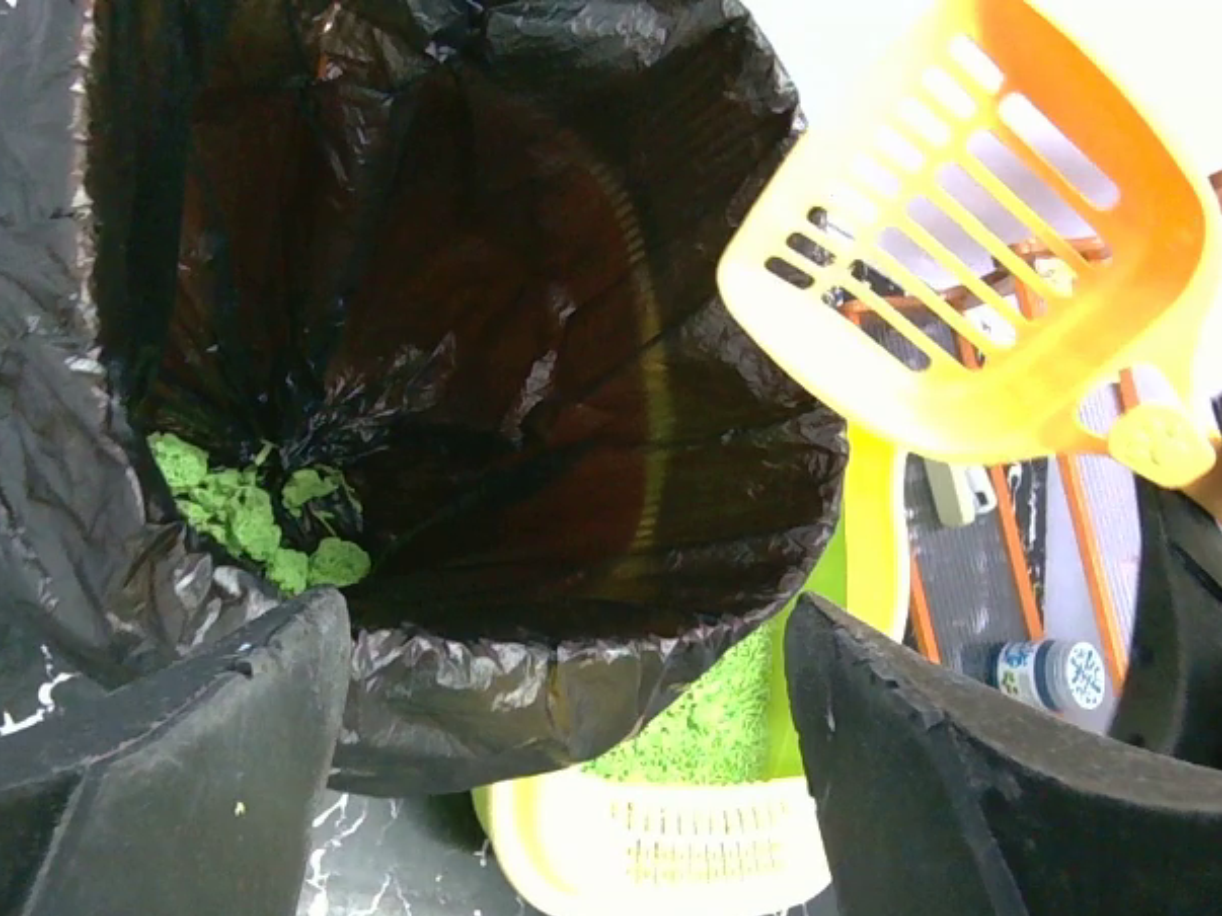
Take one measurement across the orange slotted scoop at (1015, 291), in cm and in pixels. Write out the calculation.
Physical span ≈ 13.9 cm
Endpoints: (842, 118), (1199, 475)
Span in pixels = √((1199 − 842)² + (475 − 118)²) = 505 px
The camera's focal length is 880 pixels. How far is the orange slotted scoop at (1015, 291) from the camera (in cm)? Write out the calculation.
Depth = focal length × physical span / span in pixels = 880 × 13.9 / 505 = 24.2 cm
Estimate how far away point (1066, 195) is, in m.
0.233
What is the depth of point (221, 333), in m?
0.400
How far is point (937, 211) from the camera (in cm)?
24.3
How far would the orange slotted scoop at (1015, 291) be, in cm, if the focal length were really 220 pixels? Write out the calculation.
Depth = focal length × physical span / span in pixels = 220 × 13.9 / 505 = 6.1 cm
